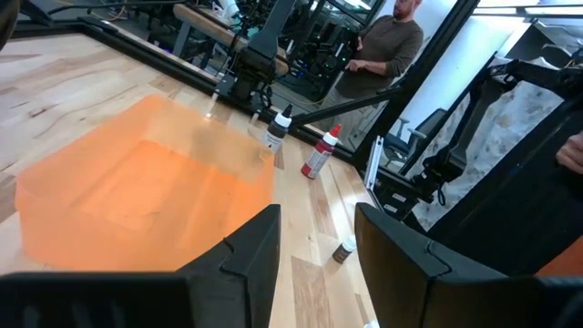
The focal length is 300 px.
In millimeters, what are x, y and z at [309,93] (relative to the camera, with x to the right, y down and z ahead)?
(186, -866, 3485)

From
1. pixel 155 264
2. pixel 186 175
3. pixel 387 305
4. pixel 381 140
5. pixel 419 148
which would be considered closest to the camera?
pixel 387 305

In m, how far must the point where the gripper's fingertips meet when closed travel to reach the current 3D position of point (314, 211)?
0.413

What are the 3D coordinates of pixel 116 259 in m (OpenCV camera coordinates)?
(-0.134, 0.070, 0.221)

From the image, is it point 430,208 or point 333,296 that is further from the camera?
point 430,208

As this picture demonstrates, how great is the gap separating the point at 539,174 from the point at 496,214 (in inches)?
15.78

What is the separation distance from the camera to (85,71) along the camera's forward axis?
0.513m

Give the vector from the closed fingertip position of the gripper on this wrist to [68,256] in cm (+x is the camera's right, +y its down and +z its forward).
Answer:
(-18.1, 4.9, 11.2)

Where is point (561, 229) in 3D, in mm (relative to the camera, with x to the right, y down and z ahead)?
(1780, 414, 1938)

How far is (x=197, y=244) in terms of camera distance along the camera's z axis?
32.3 cm

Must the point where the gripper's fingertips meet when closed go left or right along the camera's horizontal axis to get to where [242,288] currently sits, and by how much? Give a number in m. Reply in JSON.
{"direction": "left", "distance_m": 0.020}

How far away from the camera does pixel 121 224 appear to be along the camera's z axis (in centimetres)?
29.5

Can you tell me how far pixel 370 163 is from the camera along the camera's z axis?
0.798 m

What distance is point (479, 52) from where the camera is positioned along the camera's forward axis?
330.3 cm

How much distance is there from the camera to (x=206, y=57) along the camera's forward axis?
2810mm

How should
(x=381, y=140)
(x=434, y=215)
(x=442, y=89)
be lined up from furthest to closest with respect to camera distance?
(x=442, y=89) > (x=434, y=215) > (x=381, y=140)

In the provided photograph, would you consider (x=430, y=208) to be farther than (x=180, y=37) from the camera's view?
Yes

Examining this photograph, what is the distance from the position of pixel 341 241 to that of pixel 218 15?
2.071 m

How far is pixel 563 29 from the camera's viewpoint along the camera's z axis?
3106 millimetres

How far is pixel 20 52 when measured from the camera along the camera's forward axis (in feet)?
1.506

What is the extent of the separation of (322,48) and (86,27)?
3.024 metres

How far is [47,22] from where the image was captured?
1.793 feet

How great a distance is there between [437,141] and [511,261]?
4.099 feet

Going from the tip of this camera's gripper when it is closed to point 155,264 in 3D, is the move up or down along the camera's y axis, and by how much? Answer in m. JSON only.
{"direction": "down", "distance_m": 0.056}

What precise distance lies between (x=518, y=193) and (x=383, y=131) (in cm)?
194.3

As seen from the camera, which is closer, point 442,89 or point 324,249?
point 324,249

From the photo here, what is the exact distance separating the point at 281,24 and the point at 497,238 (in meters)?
2.299
